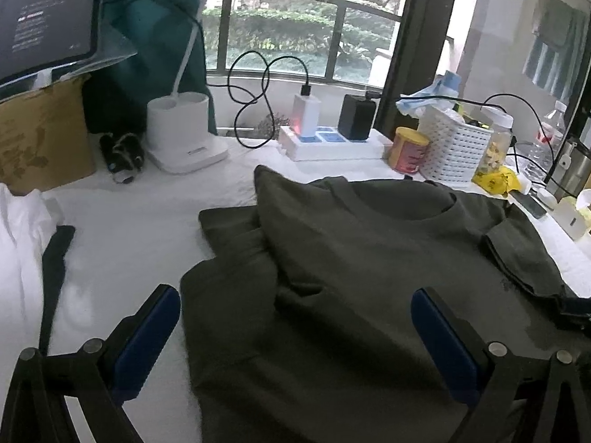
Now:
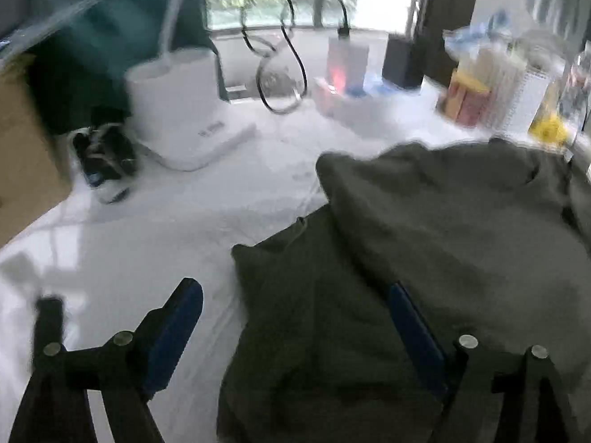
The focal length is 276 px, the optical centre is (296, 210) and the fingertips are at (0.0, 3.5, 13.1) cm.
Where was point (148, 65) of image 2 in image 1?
[162, 99]
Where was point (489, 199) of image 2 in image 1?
[393, 223]
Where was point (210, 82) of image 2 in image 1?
[203, 119]
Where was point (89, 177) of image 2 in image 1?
[108, 165]
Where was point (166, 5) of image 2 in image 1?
[181, 60]
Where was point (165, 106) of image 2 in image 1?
[168, 129]
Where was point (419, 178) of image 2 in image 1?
[333, 200]
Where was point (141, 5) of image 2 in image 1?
[164, 56]
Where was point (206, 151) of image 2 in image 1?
[189, 164]
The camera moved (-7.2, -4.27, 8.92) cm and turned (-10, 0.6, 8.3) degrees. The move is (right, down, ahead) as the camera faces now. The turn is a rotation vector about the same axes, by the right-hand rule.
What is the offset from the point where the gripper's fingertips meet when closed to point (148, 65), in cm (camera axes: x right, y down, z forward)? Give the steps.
Same point in image 1: (162, 99)
Lens distortion: too large to triangulate
Estimated depth: about 18.9 cm
Right of the camera: about -12.9 cm
Down from the camera: about -12.6 cm
Offset = (right, down, depth) - fingertips = (-12.9, -12.6, 18.9) - (0.0, 3.5, 13.1) = (-12.9, -16.1, 5.8) cm
Would the fingertips close on that exact spot? no
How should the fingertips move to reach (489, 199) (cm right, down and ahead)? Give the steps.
Same point in image 1: (393, 223)
Lens distortion: too large to triangulate
Estimated depth: about 20.6 cm
Right of the camera: about 17.5 cm
Down from the camera: about -1.0 cm
Offset = (right, down, depth) - fingertips = (17.5, -1.0, 20.6) - (0.0, 3.5, 13.1) = (17.5, -4.5, 7.5) cm
Would the fingertips close on that exact spot? no
